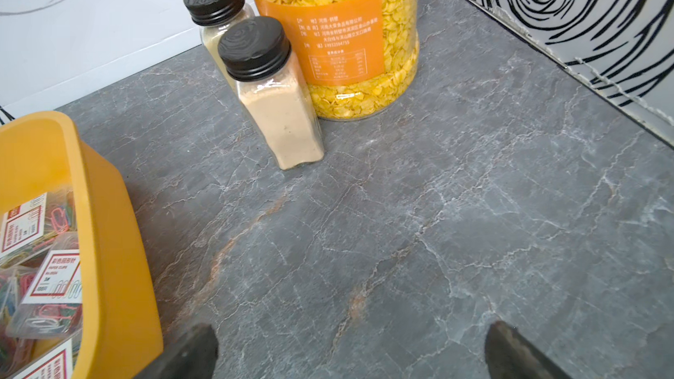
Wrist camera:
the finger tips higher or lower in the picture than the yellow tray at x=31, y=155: Lower
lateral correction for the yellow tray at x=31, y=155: Left
